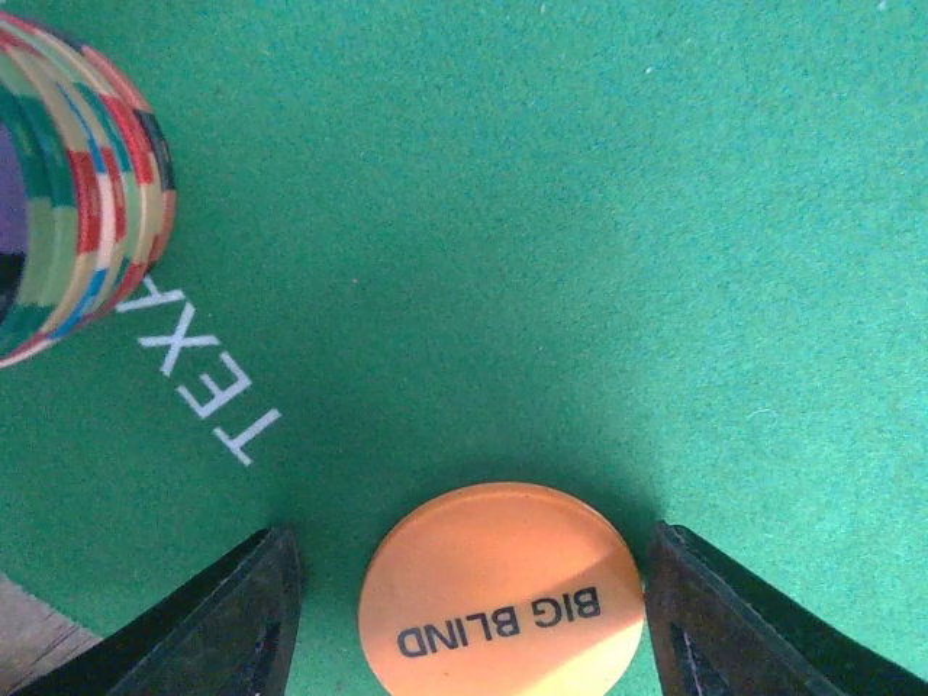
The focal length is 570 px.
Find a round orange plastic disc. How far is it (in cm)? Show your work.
Pixel: (500, 590)
Endpoints: (363, 589), (641, 589)
Apparent size = 641 − 363 = 278 px
True size ≈ 4.7 cm
Depth = focal length × true size ÷ apparent size = 570 × 4.7 ÷ 278 = 9.6 cm
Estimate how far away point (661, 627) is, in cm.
9.1
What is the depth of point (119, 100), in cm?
7.1
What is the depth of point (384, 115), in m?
0.08
